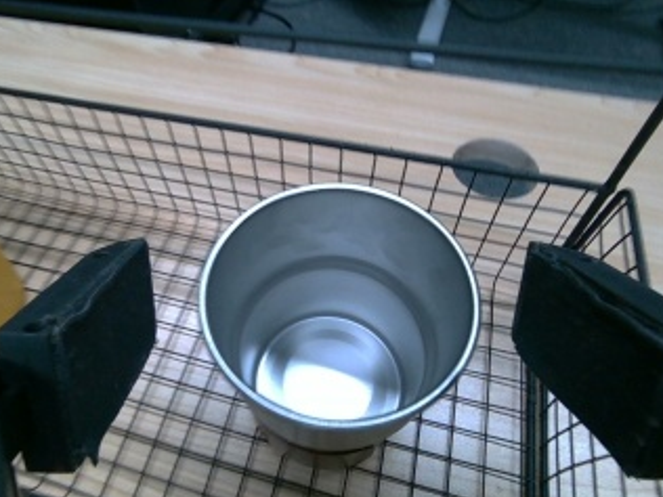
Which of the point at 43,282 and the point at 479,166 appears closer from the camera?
the point at 479,166

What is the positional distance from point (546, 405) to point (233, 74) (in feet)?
0.930

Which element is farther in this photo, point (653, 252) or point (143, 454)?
point (653, 252)

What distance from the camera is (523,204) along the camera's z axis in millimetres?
260

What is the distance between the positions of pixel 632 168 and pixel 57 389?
30.9 cm

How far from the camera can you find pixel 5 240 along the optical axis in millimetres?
240

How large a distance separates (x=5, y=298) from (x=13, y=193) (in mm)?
91

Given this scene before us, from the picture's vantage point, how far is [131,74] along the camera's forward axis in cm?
32.9

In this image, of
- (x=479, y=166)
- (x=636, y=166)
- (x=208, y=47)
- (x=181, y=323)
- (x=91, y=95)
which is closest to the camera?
(x=479, y=166)

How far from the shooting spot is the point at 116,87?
1.052 ft

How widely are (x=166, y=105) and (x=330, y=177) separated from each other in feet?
0.432

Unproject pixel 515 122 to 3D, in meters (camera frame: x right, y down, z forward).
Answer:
(0.116, -0.080, 0.299)

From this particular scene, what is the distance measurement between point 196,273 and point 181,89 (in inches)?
6.30

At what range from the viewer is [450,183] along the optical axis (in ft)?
0.884

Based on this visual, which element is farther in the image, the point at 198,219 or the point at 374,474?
the point at 198,219

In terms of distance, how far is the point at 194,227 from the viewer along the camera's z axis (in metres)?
0.246

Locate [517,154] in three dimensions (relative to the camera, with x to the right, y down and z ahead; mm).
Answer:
(111, -57, 282)

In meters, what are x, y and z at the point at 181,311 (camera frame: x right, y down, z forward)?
(-0.073, 0.030, 0.216)

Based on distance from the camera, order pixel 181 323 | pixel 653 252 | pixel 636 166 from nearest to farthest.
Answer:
pixel 181 323, pixel 653 252, pixel 636 166

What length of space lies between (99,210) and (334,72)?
18.8cm

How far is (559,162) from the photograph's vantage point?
0.915 ft

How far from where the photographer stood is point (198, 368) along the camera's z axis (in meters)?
0.201

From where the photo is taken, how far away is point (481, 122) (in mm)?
298
